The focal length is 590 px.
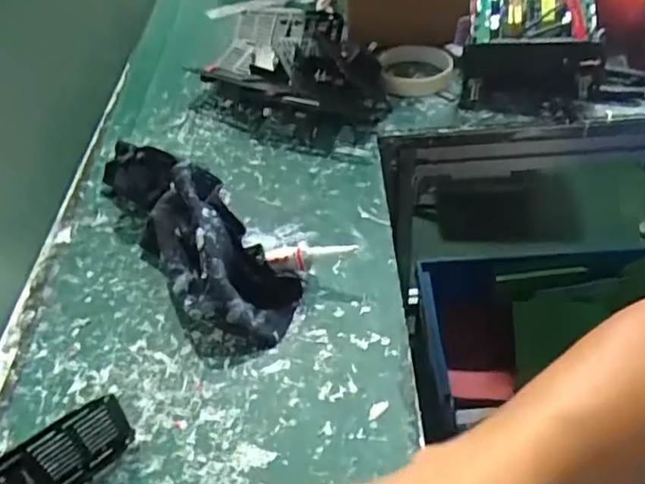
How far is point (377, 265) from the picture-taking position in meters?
0.461

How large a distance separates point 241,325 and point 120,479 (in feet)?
0.387

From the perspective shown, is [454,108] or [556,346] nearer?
[454,108]

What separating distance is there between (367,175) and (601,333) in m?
0.261

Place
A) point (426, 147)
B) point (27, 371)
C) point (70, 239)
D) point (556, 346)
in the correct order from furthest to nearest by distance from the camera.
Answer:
point (556, 346) > point (426, 147) > point (70, 239) > point (27, 371)

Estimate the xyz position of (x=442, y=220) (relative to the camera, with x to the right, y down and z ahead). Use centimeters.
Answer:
(33.4, -6.0, 165.5)

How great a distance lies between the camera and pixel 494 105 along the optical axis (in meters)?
0.620

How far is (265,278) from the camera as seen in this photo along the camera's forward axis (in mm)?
426

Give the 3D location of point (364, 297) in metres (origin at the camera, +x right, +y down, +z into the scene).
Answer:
(0.031, 0.041, 0.436)

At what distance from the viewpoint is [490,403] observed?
1013 mm

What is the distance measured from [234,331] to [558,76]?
0.409 metres

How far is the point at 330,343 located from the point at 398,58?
1.223 feet

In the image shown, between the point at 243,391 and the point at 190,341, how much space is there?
0.058 m

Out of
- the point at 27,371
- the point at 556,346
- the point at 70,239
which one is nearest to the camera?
the point at 27,371

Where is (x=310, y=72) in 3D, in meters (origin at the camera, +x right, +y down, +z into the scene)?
(-0.012, -0.171, 0.597)

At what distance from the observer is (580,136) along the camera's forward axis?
1.943ft

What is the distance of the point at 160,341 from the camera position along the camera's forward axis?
415 millimetres

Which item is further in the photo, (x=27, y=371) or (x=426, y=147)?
(x=426, y=147)

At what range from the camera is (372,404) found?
371mm

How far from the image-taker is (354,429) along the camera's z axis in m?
0.360

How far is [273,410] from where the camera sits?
1.222 feet

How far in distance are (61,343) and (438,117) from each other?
0.402 m

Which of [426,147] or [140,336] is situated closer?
[140,336]
